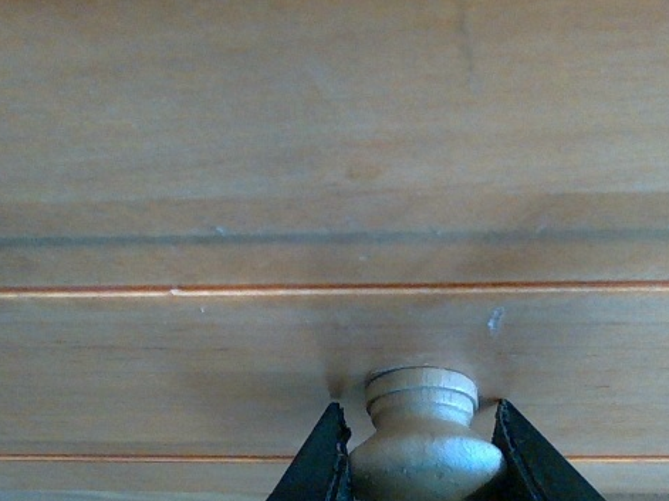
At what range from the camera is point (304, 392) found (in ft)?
0.307

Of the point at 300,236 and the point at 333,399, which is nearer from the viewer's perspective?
the point at 300,236

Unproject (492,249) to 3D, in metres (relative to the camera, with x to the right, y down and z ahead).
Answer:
(0.018, 0.000, 0.064)

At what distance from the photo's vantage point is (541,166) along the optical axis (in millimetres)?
57

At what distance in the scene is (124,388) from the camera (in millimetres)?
96

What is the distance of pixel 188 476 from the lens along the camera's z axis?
14.9 centimetres

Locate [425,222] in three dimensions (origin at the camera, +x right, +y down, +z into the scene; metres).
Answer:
(0.010, -0.003, 0.061)

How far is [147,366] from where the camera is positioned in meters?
0.088

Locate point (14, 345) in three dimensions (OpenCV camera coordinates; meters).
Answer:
(-0.046, 0.014, 0.083)

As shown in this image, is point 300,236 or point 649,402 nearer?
point 300,236

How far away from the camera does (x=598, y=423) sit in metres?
0.101

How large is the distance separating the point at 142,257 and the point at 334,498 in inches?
1.53

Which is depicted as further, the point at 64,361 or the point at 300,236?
the point at 64,361

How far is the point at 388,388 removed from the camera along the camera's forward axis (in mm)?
84

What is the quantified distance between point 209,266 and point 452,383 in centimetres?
4.0

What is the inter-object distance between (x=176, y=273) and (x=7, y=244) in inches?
0.76

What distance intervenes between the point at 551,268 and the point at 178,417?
0.077m

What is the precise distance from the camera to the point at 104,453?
5.44 inches

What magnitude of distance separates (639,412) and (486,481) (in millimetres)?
40

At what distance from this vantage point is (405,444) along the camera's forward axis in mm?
76

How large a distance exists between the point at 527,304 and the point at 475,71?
31 mm
